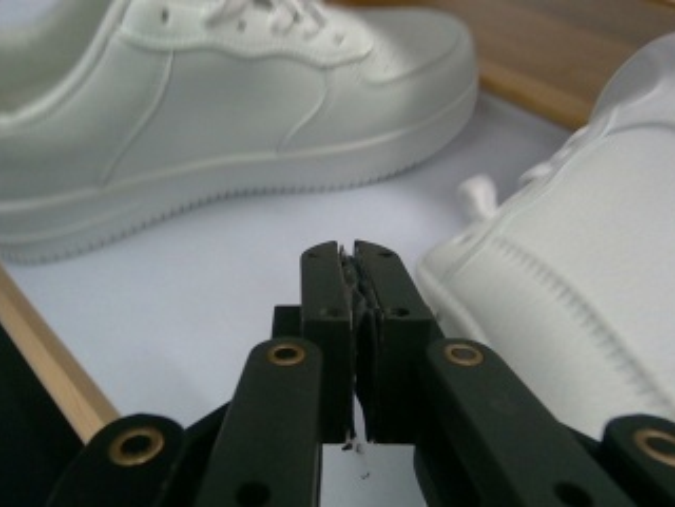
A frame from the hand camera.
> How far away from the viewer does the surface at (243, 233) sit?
22.9 cm
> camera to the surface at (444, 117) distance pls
24.8 cm
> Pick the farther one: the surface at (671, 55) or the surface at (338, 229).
The surface at (338, 229)
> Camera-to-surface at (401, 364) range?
7.9 cm
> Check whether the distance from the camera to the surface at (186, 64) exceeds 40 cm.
No
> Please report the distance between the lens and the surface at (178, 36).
16.7 cm
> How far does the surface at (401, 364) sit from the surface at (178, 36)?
15.1 cm
